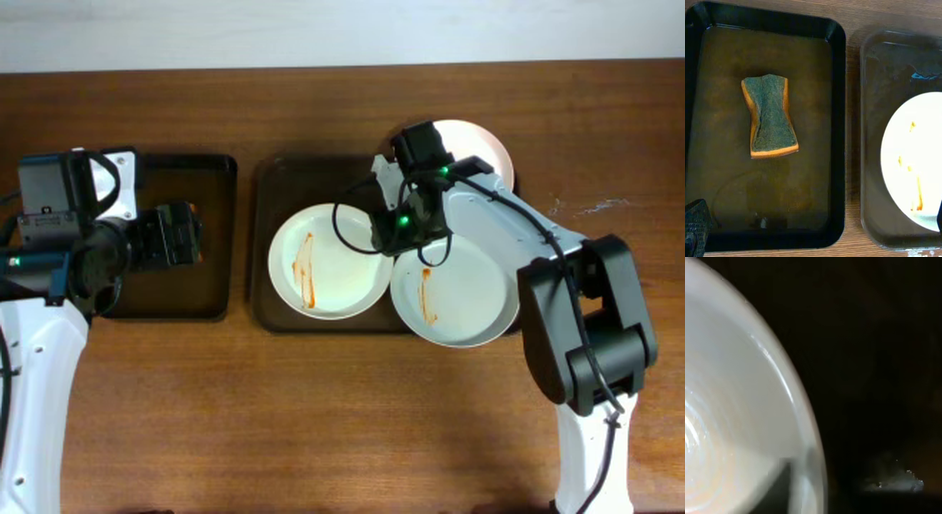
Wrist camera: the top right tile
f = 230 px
### The brown tray at (871, 107): still ahead of the fingertips after they advance 10 cm in the direction they face? Write 1 for yes and 0 for no.
1

### The sponge at (770, 116): still ahead of the fingertips after they advance 40 cm in the direction they face? Write 1 for yes and 0 for no.
0

### Which way is the brown tray at (871, 107) from the fingertips, left or right, and how far? Use a full sentence.
Measured sideways from the fingers, the position of the brown tray at (871, 107) is 6.5 cm to the right.

### Could you tell me how far to the left or right the sponge at (770, 116) is from the fingers? Use a full sentence.
Measured sideways from the fingers, the position of the sponge at (770, 116) is 6.3 cm to the left.

